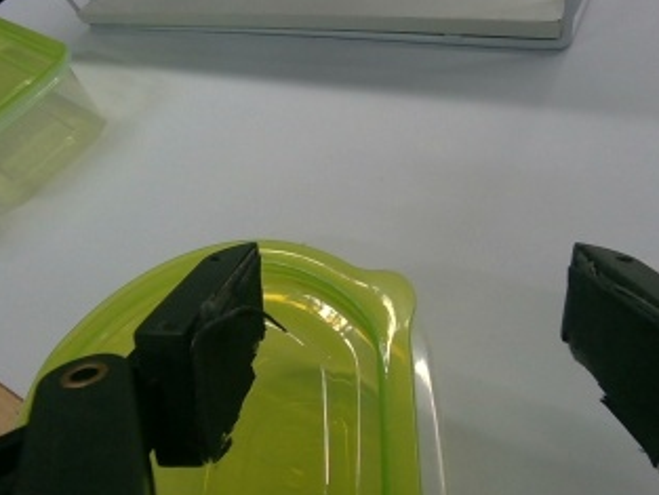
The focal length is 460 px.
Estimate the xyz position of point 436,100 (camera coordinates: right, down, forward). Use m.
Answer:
(0.054, -0.074, 0.225)

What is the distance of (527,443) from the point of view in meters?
0.135

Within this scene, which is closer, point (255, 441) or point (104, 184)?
point (255, 441)

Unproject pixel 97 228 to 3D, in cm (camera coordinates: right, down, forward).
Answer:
(-12.6, -1.0, 26.4)

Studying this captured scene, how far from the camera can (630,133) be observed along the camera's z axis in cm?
17.8

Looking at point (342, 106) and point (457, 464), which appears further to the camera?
point (342, 106)

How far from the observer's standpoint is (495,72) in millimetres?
221

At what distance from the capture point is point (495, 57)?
0.743 feet

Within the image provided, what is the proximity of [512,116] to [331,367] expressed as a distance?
0.138m

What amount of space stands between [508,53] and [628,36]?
0.183 feet

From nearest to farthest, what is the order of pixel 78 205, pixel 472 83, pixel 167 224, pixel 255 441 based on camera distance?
pixel 255 441 → pixel 472 83 → pixel 167 224 → pixel 78 205

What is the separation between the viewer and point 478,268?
171mm

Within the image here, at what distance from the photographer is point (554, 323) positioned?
150 millimetres

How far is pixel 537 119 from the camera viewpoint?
0.649 ft

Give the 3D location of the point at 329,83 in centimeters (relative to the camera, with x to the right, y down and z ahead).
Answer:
(0.1, -9.3, 26.1)

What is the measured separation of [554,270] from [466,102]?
0.327 ft

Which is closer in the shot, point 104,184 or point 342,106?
point 342,106

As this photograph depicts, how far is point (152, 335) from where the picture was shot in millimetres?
69

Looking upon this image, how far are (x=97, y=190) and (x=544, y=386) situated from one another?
26.1 centimetres

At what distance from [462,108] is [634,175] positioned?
8.3 cm

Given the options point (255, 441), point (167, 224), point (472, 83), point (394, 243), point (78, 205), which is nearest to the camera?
point (255, 441)

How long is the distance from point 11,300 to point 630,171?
0.304m

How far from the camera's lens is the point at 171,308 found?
76 millimetres
